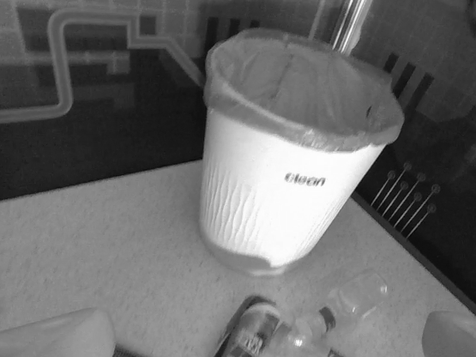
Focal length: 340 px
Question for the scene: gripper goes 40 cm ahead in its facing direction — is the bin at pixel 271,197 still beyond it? no
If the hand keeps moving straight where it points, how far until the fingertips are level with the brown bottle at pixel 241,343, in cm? Close to 22.5 cm.
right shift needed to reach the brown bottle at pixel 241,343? no
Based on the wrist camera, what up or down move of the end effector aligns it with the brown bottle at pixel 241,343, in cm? Jog 27.1 cm down.
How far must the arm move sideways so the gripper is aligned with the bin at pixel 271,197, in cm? It comes to 0.4 cm right.
